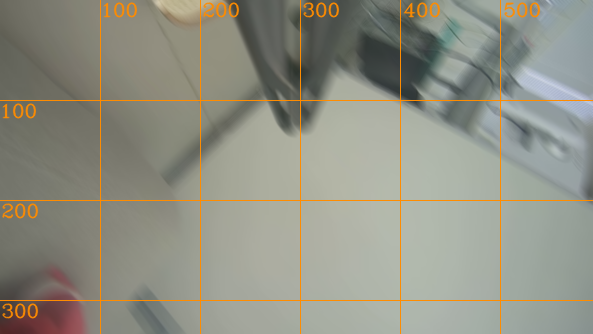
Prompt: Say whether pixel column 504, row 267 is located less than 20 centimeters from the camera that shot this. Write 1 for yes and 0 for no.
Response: 0

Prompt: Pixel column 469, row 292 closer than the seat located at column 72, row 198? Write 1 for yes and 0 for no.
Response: 0

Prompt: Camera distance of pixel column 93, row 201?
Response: Approximately 24.3 centimeters.

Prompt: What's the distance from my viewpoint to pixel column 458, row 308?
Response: Approximately 56.6 centimeters.

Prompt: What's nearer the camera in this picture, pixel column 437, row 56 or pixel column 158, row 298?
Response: Pixel column 158, row 298.

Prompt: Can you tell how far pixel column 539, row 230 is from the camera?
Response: Approximately 62.7 centimeters.

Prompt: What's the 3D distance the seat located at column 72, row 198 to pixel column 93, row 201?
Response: Approximately 2.4 centimeters.

